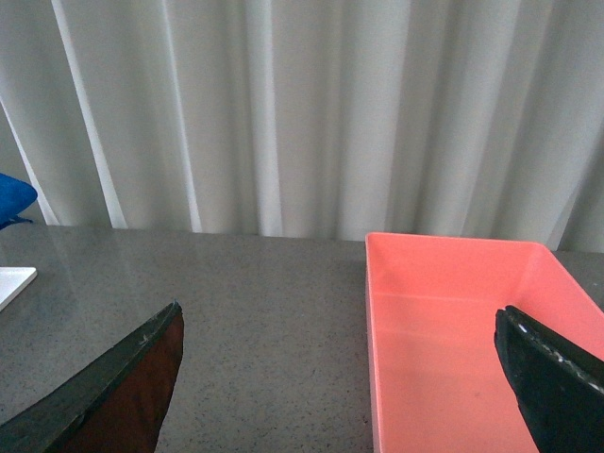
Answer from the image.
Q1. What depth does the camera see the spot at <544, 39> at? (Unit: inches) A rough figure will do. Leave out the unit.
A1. 21

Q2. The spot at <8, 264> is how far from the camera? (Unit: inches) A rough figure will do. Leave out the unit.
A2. 26

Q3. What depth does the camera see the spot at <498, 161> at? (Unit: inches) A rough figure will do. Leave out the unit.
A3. 25

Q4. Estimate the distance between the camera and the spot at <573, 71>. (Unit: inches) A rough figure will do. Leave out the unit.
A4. 21

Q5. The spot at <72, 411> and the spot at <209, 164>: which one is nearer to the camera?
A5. spot at <72, 411>

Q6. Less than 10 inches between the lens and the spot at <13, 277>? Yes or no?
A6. No

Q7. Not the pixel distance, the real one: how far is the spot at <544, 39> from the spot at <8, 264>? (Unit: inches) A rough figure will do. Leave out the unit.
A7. 37

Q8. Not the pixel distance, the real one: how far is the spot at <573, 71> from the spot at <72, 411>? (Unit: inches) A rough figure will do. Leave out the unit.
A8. 28

